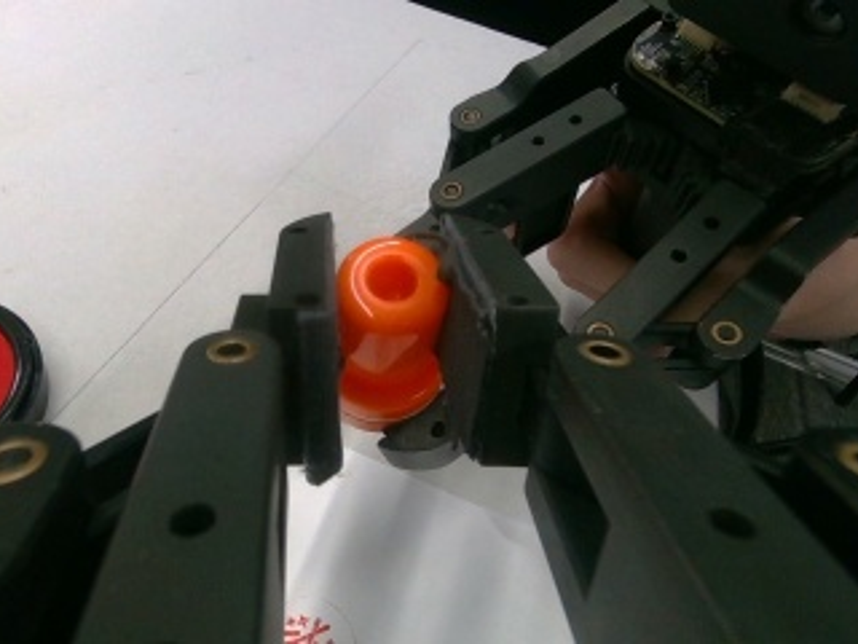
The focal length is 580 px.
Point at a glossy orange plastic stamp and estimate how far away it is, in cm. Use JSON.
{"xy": [390, 288], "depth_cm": 10.6}
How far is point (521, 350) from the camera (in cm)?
8.4
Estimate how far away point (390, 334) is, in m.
0.10
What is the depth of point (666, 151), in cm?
13.3
